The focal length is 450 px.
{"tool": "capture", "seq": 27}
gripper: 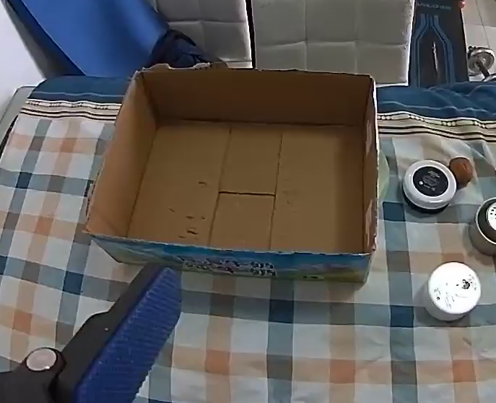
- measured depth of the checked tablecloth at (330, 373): 0.482 m
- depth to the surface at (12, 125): 0.751 m
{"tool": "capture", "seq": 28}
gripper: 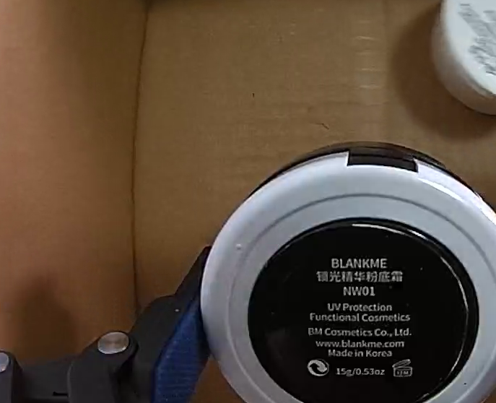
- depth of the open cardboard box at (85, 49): 0.147 m
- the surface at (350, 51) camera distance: 0.176 m
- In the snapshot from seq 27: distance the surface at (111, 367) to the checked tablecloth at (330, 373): 0.440 m
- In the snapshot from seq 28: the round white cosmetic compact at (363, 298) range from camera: 0.086 m
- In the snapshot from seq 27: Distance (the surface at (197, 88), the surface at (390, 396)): 0.480 m
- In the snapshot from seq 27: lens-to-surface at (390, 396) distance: 0.457 m
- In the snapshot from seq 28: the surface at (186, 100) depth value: 0.191 m
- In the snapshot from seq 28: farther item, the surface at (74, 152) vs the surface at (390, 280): The surface at (74, 152)
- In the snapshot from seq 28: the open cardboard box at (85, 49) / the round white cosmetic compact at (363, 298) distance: 0.125 m
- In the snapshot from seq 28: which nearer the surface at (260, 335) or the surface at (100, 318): The surface at (260, 335)
